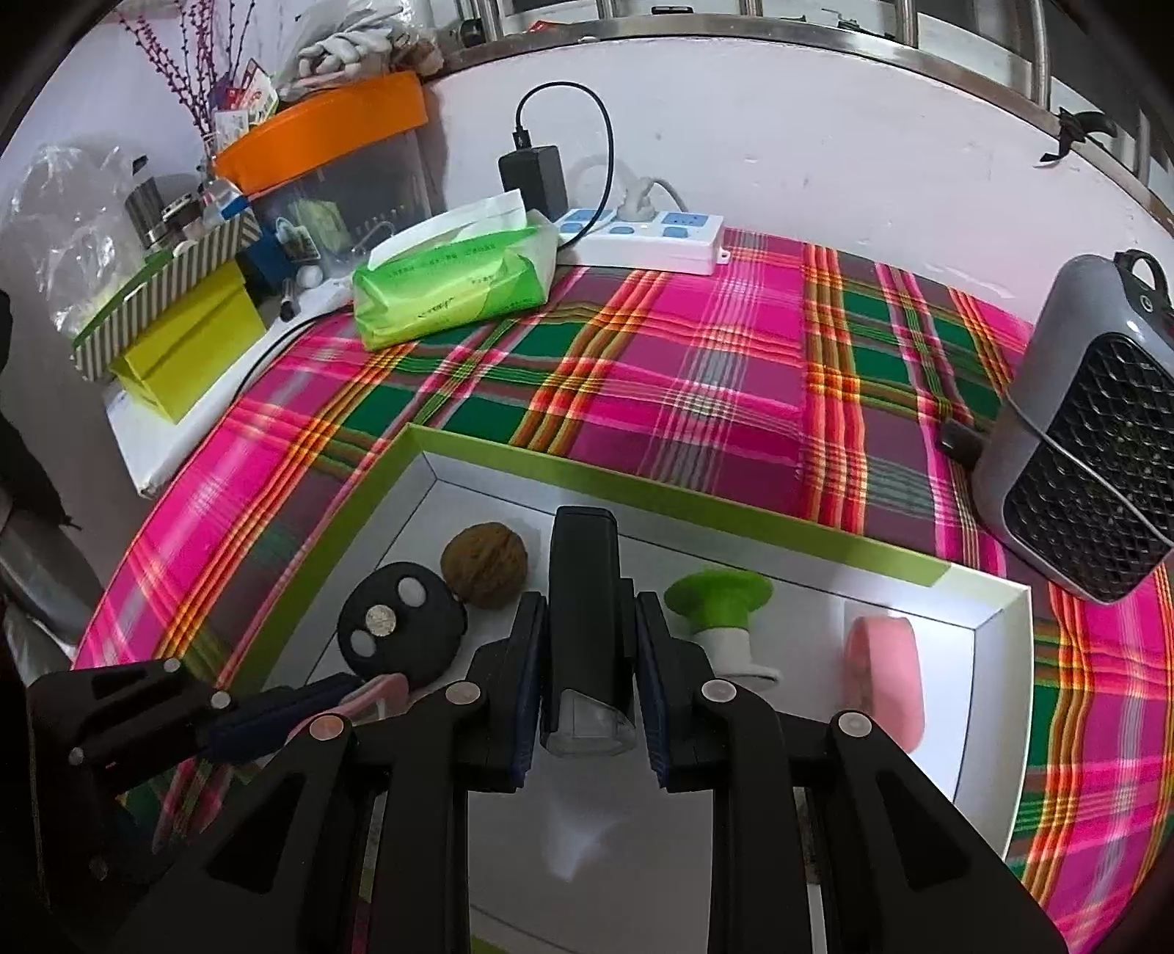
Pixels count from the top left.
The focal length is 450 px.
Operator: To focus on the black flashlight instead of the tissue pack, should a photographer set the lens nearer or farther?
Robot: nearer
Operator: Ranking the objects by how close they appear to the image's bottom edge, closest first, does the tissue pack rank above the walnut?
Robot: no
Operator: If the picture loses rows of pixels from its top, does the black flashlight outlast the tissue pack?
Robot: yes
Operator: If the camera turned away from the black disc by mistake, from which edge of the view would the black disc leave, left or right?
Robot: left
